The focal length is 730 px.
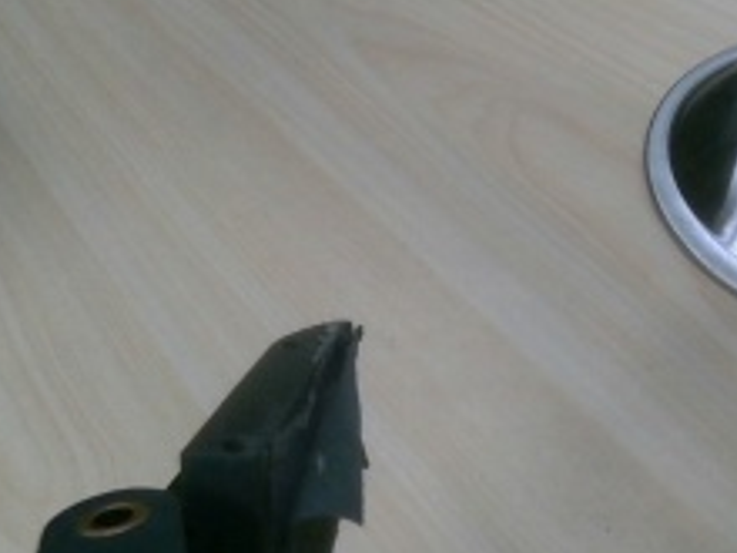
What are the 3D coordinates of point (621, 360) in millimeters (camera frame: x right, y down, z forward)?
(72, 24, 198)

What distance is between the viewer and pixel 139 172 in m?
0.290

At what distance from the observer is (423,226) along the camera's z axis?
0.245 meters

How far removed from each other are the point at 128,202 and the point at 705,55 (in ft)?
0.728

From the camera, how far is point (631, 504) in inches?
6.81

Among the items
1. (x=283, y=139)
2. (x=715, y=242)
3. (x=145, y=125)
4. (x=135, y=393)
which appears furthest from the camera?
(x=145, y=125)

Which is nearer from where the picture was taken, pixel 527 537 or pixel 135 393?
pixel 527 537

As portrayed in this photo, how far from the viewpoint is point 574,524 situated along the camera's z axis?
0.174 m

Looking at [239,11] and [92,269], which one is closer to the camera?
[92,269]

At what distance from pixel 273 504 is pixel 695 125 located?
0.221m

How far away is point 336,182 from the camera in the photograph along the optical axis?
0.265 m

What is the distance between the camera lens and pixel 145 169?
290 millimetres

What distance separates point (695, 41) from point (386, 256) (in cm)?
15.2

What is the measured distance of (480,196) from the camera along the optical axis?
24.7 cm

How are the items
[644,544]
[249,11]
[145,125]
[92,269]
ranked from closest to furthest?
[644,544] < [92,269] < [145,125] < [249,11]

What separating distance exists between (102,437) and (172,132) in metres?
0.128

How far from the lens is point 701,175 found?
22.6cm

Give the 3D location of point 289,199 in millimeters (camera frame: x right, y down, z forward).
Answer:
(-26, -27, 265)

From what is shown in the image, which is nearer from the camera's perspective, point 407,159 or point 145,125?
point 407,159

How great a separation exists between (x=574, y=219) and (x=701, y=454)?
88 millimetres

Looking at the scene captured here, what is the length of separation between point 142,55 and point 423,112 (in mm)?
133

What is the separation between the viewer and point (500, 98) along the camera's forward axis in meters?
0.274

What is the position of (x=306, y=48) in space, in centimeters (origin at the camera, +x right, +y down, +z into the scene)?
(-2.4, -9.4, 31.6)
